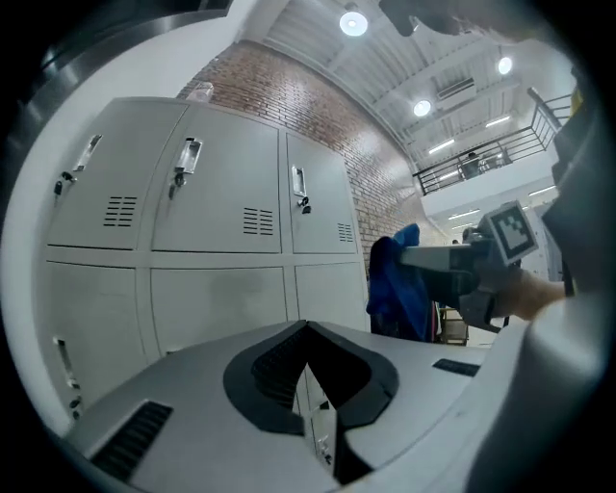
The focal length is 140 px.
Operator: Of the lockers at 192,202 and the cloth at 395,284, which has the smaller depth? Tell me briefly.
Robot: Closer: the cloth
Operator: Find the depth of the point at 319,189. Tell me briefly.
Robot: 45.4 centimeters.
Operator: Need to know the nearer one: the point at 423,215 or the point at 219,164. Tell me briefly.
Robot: The point at 219,164 is nearer.
